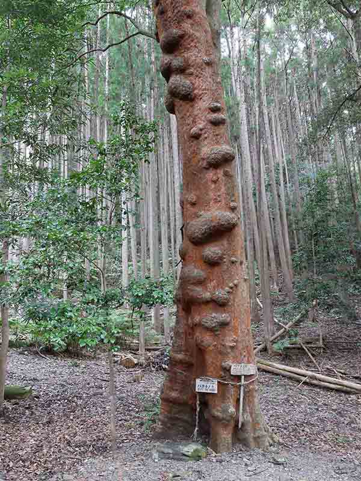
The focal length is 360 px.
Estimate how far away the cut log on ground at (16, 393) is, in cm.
487.1
